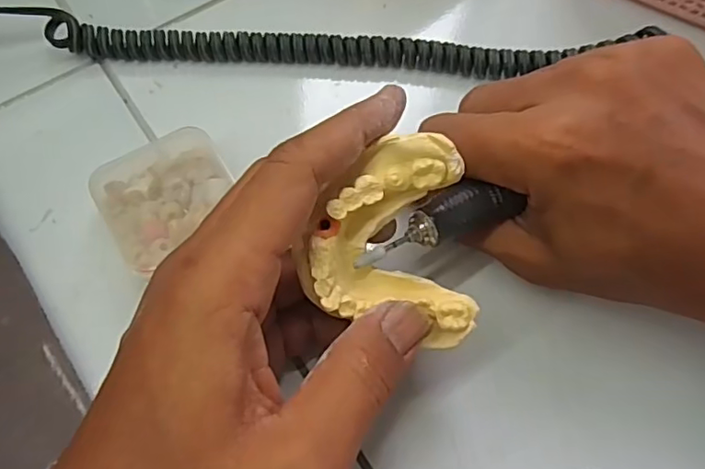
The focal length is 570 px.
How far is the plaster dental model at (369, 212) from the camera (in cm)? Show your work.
Edges: (426, 133), (428, 349)
Actual size ≈ 7.8 cm
Apparent size = √((428 - 426)² + (349 - 133)²) = 216 px
Depth = focal length · actual size / apparent size = 570 · 7.8 / 216 = 20.6 cm
